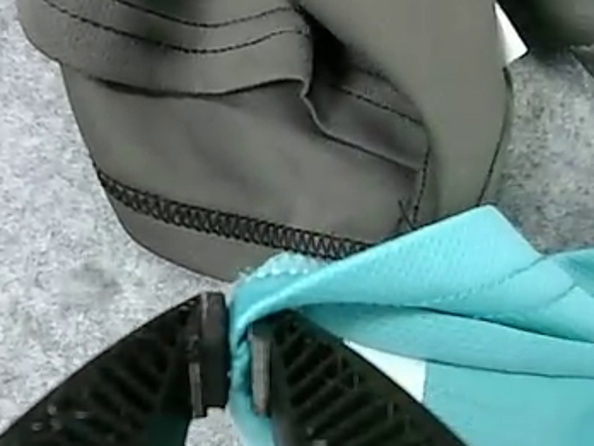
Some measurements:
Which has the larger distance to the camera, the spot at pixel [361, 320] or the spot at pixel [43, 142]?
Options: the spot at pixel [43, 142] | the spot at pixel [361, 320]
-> the spot at pixel [43, 142]
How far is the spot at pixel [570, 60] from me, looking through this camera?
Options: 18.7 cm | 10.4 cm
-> 18.7 cm
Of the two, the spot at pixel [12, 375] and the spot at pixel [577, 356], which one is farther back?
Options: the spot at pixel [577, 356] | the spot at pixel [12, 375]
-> the spot at pixel [12, 375]
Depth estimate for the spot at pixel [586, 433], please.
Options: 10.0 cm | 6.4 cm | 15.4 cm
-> 15.4 cm
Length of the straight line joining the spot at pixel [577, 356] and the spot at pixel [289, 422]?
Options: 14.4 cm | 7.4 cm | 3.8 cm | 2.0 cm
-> 7.4 cm
